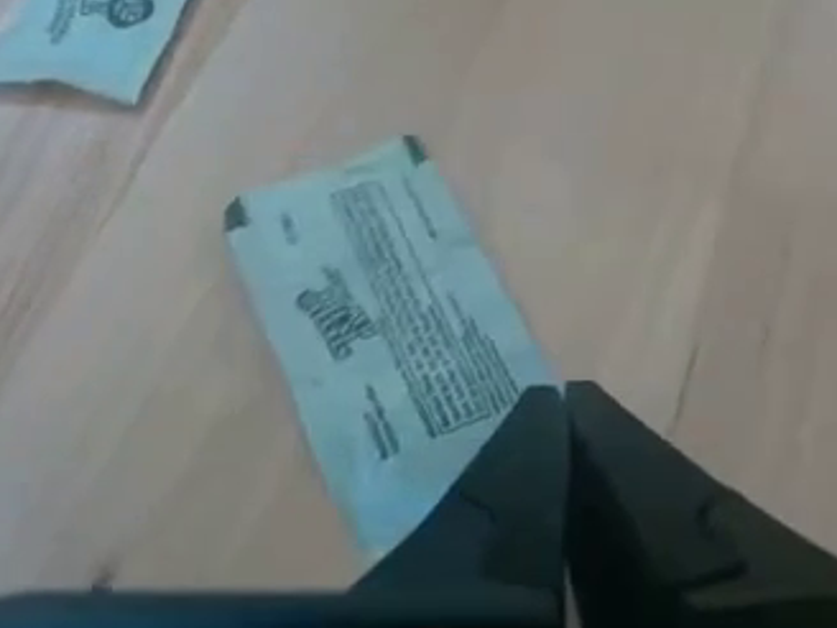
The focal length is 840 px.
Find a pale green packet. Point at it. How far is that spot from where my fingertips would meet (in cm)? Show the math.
Where the fingertips would meet: pixel (566, 452), depth ≈ 10.9 cm
Pale green packet: pixel (391, 322), depth ≈ 11.8 cm
Ahead = object depth - fingertip depth = 11.8 - 10.9 = 0.9 cm
Right of the fingertips ≈ -2.4 cm
Down from the fingertips ≈ -1.7 cm
Straight-line distance = √(ahead² + right² + down²) = √(0.9² + (-2.4)² + (-1.7)²) = 3.1 cm
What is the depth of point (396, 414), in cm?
11.2
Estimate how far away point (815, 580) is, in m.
0.061
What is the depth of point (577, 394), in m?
0.106
